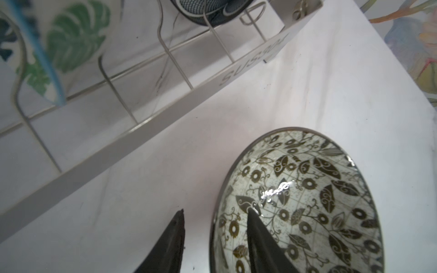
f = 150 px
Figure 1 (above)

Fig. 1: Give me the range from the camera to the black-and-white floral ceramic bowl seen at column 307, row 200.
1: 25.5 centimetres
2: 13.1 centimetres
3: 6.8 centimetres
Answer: 2
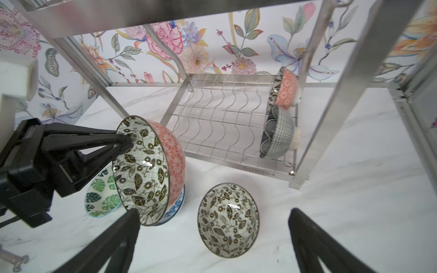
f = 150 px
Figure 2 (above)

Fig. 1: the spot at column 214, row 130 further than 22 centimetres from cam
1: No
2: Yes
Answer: 1
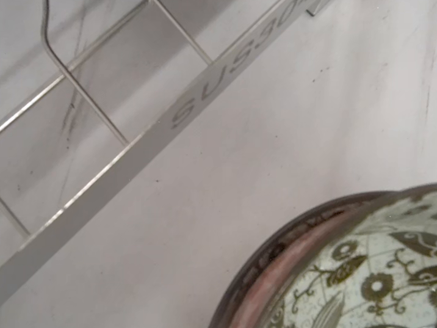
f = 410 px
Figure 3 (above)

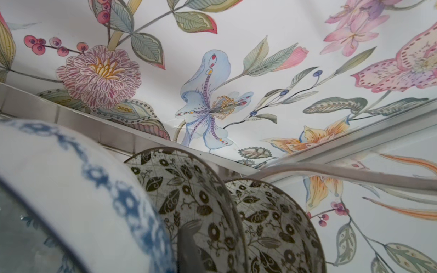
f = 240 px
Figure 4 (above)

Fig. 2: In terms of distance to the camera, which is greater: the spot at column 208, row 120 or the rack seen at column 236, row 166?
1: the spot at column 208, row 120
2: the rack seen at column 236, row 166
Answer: 1
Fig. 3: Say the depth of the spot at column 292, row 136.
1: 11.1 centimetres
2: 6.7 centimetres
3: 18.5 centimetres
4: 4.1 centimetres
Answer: 3
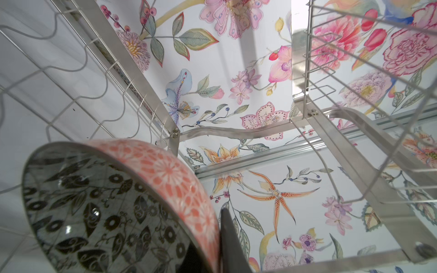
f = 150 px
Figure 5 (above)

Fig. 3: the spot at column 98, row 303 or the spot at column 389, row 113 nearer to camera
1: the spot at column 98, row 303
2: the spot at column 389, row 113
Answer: 1
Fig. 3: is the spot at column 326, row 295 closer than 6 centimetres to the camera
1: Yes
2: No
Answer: 2
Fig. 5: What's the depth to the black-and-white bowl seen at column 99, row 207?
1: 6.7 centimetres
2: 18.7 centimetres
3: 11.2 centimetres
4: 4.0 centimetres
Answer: 3
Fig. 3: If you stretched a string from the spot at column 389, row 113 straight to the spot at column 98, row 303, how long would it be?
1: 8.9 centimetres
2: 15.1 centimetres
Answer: 2
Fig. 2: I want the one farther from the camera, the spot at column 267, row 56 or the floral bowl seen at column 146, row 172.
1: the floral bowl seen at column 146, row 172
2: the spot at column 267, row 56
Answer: 2
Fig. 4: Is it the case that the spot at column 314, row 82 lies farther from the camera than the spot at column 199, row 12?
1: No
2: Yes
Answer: 2
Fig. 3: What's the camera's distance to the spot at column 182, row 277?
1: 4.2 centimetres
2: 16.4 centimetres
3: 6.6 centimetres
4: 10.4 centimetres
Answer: 2
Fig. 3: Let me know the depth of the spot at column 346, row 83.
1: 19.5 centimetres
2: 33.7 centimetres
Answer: 1
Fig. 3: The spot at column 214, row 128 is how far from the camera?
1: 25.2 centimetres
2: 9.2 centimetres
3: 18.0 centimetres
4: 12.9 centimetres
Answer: 3
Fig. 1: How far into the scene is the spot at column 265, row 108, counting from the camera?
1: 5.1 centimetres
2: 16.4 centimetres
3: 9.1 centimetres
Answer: 2
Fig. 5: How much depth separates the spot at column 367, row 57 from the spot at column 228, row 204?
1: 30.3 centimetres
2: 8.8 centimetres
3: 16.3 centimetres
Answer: 3
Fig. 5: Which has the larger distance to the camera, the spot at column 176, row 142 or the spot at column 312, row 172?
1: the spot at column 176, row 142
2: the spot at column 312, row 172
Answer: 2
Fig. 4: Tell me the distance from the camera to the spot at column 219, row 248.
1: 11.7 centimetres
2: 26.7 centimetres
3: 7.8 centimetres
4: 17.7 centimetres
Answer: 4
